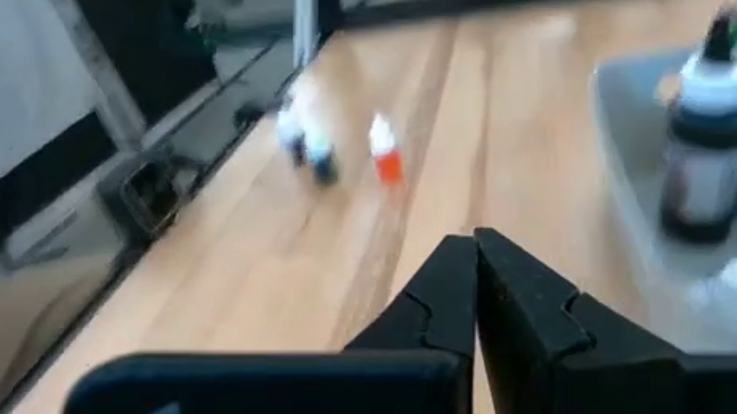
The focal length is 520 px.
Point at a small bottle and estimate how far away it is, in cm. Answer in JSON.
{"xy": [386, 155], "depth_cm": 36.5}
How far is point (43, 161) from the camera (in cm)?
209.4
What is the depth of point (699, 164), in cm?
23.7
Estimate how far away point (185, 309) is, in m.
0.300
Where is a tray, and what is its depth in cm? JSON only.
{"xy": [616, 93], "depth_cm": 29.8}
